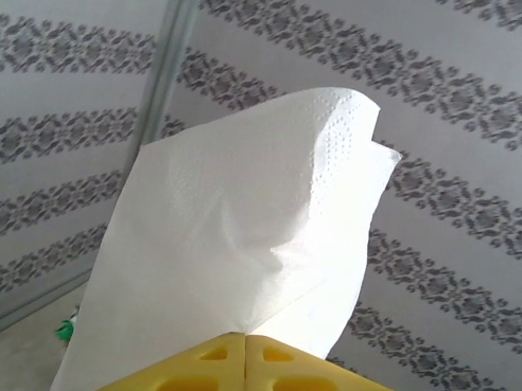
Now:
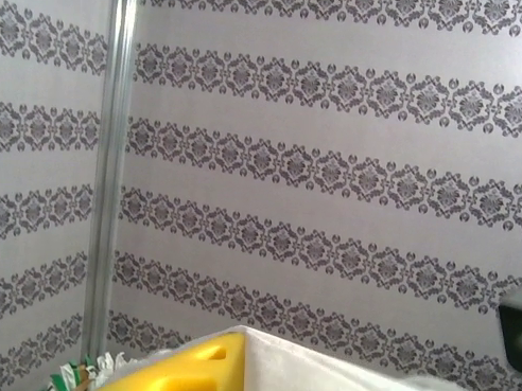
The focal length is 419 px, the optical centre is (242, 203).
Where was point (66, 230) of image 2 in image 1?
[105, 150]
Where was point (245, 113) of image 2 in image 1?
[307, 77]
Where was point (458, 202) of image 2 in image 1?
[495, 228]
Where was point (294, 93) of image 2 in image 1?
[364, 70]
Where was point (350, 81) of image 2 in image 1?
[428, 74]
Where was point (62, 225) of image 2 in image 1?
[102, 144]
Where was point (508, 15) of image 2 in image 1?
out of view
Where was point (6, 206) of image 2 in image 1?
[53, 124]
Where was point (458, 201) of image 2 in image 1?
[495, 227]
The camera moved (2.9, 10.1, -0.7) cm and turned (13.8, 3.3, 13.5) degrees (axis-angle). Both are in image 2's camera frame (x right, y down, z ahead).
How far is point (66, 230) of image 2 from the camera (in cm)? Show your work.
Same point in image 1: (105, 150)
Lens distortion: small
With the camera's turn undone = (105, 150) rotated by (-13.8, -3.3, -13.5) degrees = (80, 288)
Disparity in y = 288 - 230 = 58 px
Pixels from centre = 288 - 203 = 85 px
Depth = (focal length × move down - pixels from centre × move ahead) / disparity = (419 × 10.1 - 85 × (-0.7)) / 58 = (4231.9 - (-59.5)) / 58 = 4291.4 / 58 = 74.0 cm
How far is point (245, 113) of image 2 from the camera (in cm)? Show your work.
Same point in image 1: (307, 77)
Lens distortion: small
With the camera's turn undone = (307, 77) rotated by (-13.8, -3.3, -13.5) degrees = (262, 173)
Disparity in y = 173 - 113 = 60 px
Pixels from centre = 173 - 203 = -30 px
Depth = (focal length × move down - pixels from centre × move ahead) / disparity = (419 × 10.1 - (-30) × (-0.7)) / 60 = (4231.9 - 21) / 60 = 4210.9 / 60 = 70.2 cm
